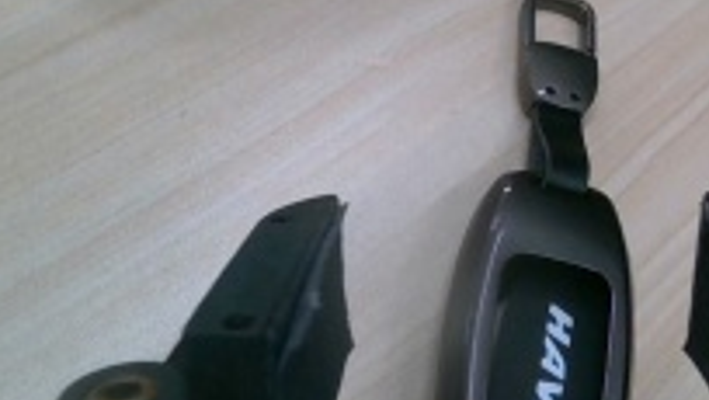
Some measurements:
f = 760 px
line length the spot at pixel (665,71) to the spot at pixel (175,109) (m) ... 0.135
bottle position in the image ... No bottle in this image
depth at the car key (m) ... 0.151
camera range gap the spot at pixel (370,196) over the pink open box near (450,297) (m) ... Not in frame
